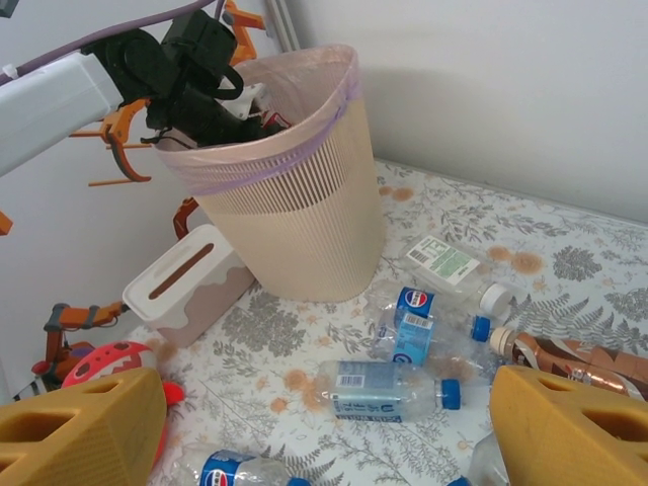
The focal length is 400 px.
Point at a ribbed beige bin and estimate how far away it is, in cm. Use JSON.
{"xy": [305, 213], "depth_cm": 48.4}
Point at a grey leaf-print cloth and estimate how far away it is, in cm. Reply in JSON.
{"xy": [567, 263], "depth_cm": 54.3}
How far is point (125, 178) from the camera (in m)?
0.688
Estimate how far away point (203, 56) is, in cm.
42.4
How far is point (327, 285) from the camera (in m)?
0.586
